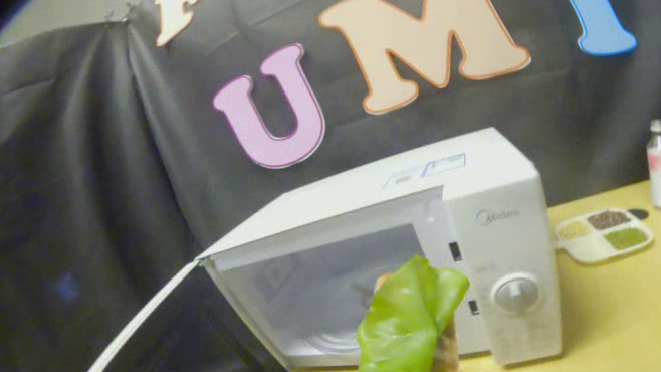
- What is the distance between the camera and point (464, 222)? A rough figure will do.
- 10 inches.
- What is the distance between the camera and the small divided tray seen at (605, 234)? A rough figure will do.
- 16 inches.
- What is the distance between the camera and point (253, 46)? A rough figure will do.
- 28 inches.
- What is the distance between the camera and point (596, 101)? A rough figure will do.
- 19 inches.
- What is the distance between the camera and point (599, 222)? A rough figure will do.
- 18 inches.
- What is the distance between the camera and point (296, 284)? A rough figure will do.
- 20 inches.
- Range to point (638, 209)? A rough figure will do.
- 17 inches.
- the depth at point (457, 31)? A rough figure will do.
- 22 inches.
